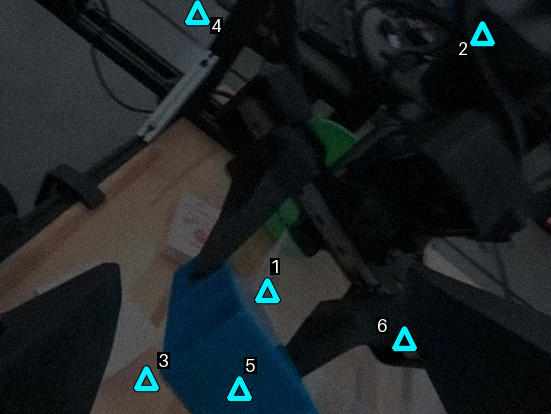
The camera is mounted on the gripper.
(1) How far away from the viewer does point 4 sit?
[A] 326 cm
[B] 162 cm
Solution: A
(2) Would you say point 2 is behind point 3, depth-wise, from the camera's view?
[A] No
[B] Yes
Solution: A
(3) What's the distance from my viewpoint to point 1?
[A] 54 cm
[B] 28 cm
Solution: A
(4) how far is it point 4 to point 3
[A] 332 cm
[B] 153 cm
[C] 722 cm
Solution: A
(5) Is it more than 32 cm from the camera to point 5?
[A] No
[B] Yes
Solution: A
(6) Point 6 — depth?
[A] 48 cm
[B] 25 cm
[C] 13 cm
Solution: B
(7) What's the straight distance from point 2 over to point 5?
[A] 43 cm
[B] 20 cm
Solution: B
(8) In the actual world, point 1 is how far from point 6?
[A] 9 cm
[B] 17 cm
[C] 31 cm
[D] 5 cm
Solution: C
